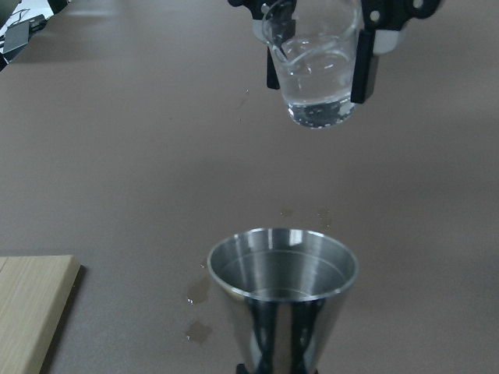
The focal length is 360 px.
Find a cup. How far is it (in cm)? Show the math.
Pixel: (309, 34)
Opposite edges: (274, 64), (354, 64)
Span in the image = 354 - 274 = 80 px
True span ~ 4.0 cm
Distance from the camera = focal length * true span / span in the image = 360 * 4.0 / 80 = 18.0 cm
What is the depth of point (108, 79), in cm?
57.9
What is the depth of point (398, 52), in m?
0.546
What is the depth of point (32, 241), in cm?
36.4
